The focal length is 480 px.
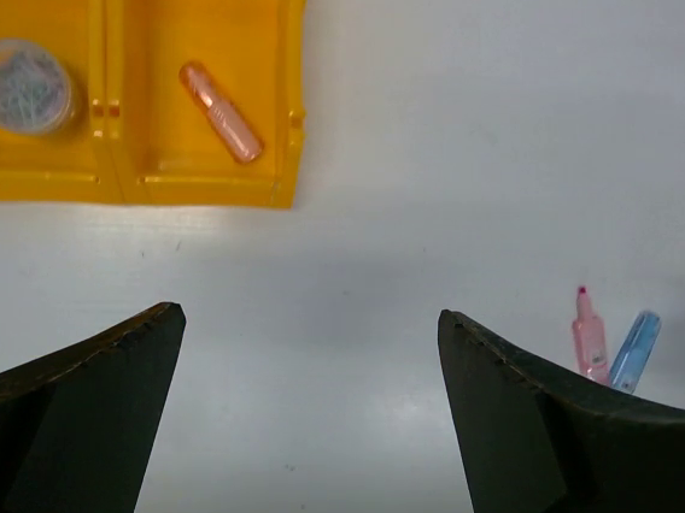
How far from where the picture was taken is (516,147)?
42.6cm

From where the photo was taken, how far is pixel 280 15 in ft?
1.214

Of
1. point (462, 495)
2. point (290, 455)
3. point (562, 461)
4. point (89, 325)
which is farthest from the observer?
point (462, 495)

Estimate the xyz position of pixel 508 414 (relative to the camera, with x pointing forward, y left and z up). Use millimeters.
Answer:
(92, -32, -31)

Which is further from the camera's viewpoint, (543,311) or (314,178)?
(543,311)

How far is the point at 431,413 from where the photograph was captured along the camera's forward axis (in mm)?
431

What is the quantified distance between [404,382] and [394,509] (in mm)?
122

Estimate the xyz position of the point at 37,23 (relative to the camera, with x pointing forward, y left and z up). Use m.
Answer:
(0.337, 0.222, 0.170)

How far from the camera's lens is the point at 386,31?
1.293ft

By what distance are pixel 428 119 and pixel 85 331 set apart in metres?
0.331

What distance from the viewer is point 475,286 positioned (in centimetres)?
42.9

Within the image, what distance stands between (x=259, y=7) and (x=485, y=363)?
1.171 ft

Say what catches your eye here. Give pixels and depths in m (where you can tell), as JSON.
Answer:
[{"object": "orange-yellow tray", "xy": [206, 190], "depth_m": 0.336}, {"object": "round grey-clear jar", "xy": [21, 84]}]

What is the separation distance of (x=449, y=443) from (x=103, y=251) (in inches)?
13.55

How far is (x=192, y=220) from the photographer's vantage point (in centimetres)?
37.4

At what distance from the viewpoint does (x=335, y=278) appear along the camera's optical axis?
0.402 m

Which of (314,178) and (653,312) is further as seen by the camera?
(653,312)

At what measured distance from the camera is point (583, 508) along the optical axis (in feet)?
0.222
